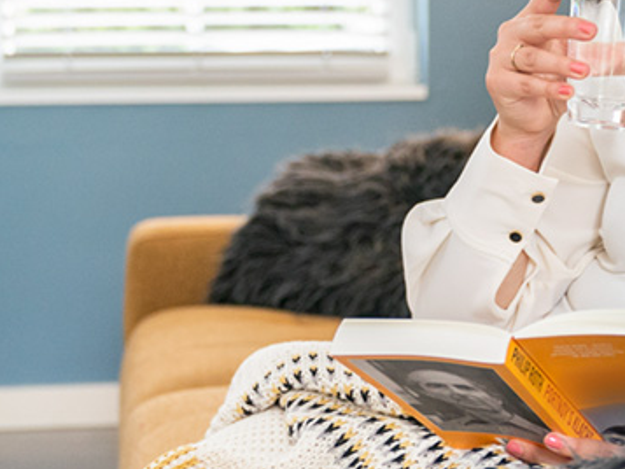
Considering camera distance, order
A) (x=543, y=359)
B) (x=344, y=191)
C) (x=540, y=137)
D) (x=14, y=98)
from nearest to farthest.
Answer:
(x=543, y=359) < (x=540, y=137) < (x=344, y=191) < (x=14, y=98)

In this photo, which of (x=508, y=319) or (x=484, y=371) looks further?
(x=508, y=319)

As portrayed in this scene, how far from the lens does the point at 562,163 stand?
5.46 feet

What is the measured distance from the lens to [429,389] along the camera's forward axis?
124 centimetres

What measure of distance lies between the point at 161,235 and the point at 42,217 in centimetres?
77

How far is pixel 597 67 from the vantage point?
1360 mm

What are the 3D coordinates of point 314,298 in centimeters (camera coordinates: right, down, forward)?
(0, 12, 301)

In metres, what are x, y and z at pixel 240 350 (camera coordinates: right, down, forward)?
(-0.11, 0.19, 2.66)

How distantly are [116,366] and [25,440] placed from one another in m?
0.27

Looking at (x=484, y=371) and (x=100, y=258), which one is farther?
(x=100, y=258)

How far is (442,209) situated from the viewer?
5.36 feet

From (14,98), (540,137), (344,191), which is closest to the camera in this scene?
(540,137)

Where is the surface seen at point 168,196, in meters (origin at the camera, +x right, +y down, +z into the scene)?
(-0.34, -0.09, 3.95)

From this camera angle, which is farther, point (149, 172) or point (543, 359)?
point (149, 172)

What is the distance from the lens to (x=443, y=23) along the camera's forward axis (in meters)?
3.91

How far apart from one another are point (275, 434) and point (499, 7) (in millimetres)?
2556

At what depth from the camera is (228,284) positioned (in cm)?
315

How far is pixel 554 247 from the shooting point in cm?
170

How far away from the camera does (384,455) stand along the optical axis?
1.37 m

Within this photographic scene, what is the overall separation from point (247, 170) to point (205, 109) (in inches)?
7.0

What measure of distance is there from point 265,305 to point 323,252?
0.54 ft

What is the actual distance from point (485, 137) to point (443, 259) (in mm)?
131

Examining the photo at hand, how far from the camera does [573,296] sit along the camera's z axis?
5.54 ft
